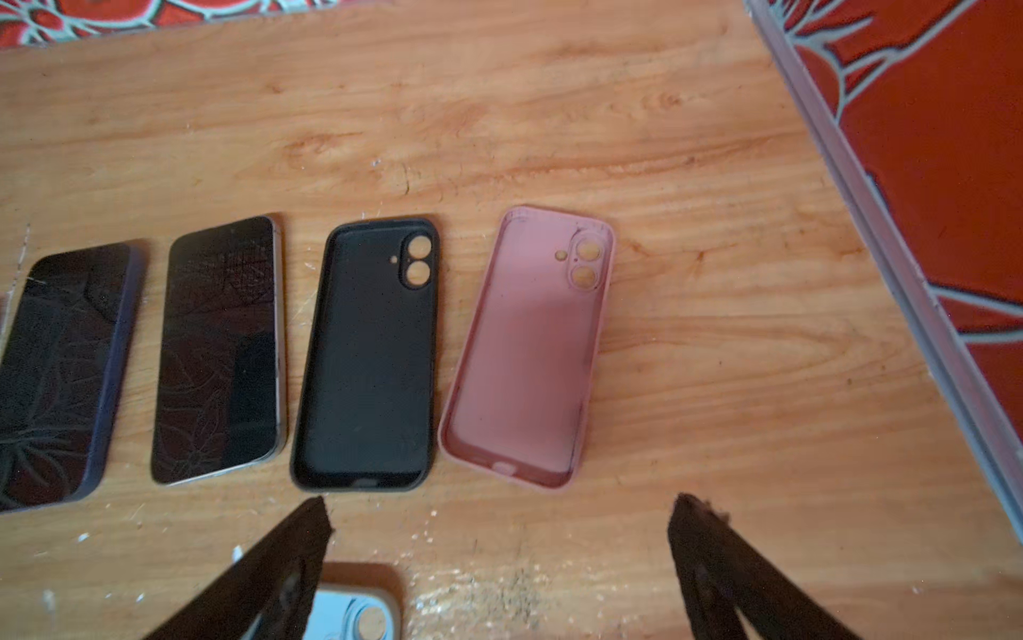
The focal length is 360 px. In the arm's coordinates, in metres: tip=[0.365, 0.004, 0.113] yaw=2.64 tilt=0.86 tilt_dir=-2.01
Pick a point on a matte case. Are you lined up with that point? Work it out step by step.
Matte case: at (513, 421)
Where the gripper would land if lowered vertically: (509, 492)
Gap right in the picture ≈ 0.003 m
Gap up in the picture ≈ 0.034 m
Picture right, in the arm's axes = (cos(yaw), sin(yaw)) = (cos(2.64), sin(2.64)) = (-0.877, 0.481)
Picture up, in the arm's axes = (-sin(yaw), cos(yaw)) = (-0.481, -0.877)
Move = gap right × picture right + gap up × picture up = 0.003 × (-0.877, 0.481) + 0.034 × (-0.481, -0.877) = (-0.019, -0.028) m
New position = tip + move = (0.365, 0.004) + (-0.019, -0.028) = (0.346, -0.024) m
Distance to move = √((-0.019)² + (-0.028)²) = 0.034 m
Lined up (within 0.02 m)? 0.034 ≥ 0.02, so no
